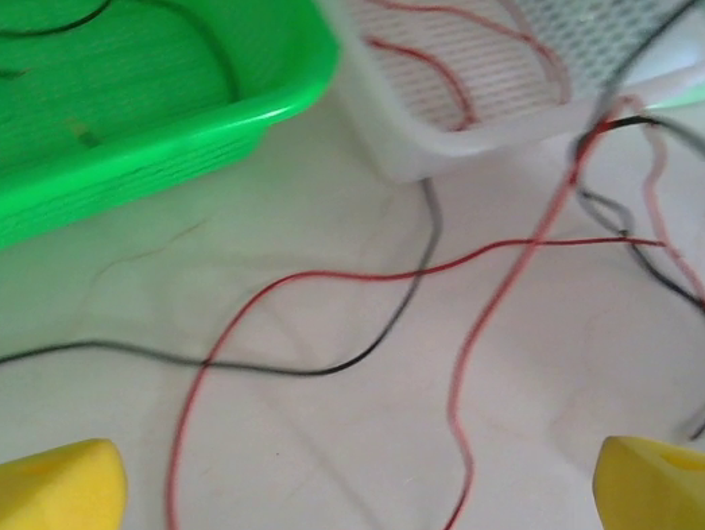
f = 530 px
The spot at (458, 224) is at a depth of 15 inches.
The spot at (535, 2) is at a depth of 18 inches.
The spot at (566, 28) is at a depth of 17 inches.
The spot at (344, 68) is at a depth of 11 inches.
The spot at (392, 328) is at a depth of 13 inches.
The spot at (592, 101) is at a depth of 12 inches.
